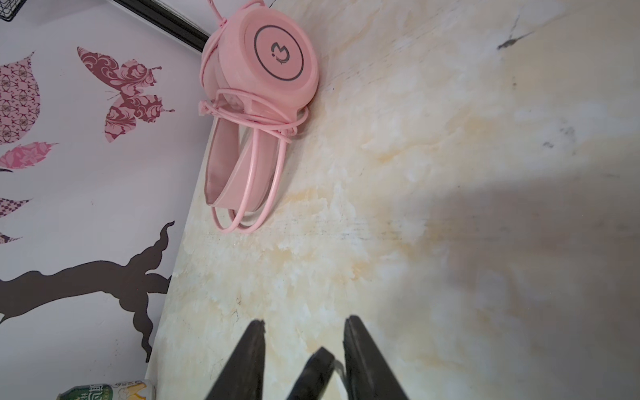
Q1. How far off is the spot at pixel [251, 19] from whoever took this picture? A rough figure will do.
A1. About 22 centimeters.

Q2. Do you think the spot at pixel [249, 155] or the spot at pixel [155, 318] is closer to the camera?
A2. The spot at pixel [249, 155].

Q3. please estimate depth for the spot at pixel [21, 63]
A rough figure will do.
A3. About 42 centimeters.

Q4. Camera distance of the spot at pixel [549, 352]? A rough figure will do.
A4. About 11 centimeters.

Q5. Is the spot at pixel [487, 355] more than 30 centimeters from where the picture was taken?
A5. No.

